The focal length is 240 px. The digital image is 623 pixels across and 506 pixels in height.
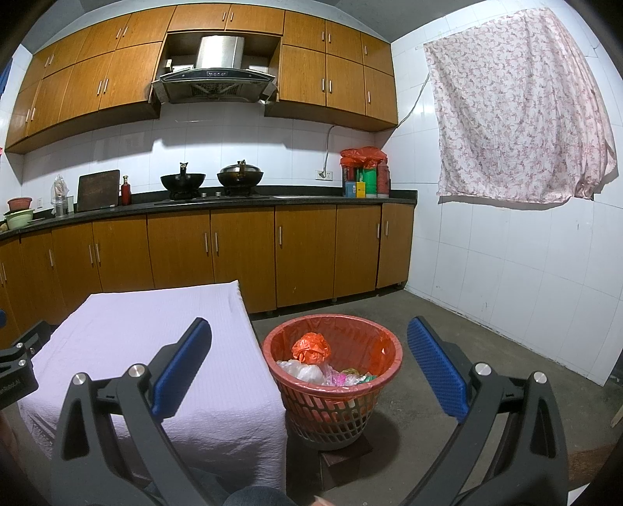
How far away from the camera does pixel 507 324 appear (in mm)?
1091

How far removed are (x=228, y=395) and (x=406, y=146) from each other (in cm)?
211.2

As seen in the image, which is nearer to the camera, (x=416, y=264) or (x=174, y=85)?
(x=174, y=85)

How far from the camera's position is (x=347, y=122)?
1878mm

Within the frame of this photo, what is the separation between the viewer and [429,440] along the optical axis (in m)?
0.58

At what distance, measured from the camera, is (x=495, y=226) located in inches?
45.83

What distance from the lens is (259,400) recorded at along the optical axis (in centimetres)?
30.3

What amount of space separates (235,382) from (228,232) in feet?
3.54

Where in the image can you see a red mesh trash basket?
(347, 413)

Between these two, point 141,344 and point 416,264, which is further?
point 416,264

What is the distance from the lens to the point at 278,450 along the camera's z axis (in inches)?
11.31

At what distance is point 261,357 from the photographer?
15.64 inches

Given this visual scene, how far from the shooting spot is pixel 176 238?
1186mm

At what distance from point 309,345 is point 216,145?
1741mm

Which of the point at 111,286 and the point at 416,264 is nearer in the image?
the point at 111,286

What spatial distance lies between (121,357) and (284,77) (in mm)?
1816

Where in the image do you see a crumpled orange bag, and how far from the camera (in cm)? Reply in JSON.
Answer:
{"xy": [310, 347], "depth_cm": 43.7}

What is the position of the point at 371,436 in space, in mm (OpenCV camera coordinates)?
(215, 641, 645)

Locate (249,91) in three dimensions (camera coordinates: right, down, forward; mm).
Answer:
(-454, -1225, 1454)

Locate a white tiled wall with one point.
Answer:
[526, 265]
